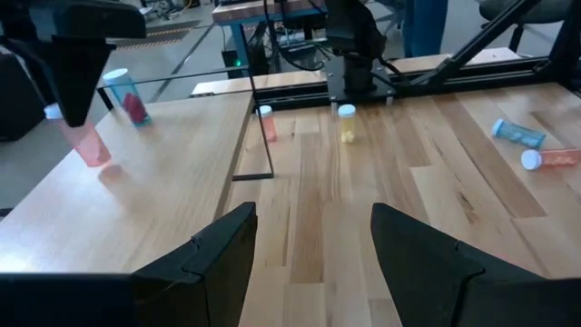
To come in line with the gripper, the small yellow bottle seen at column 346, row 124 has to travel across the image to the left.
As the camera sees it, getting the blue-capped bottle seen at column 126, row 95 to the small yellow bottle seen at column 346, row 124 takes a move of 27.2 cm right, 1.2 cm down and 15.1 cm forward.
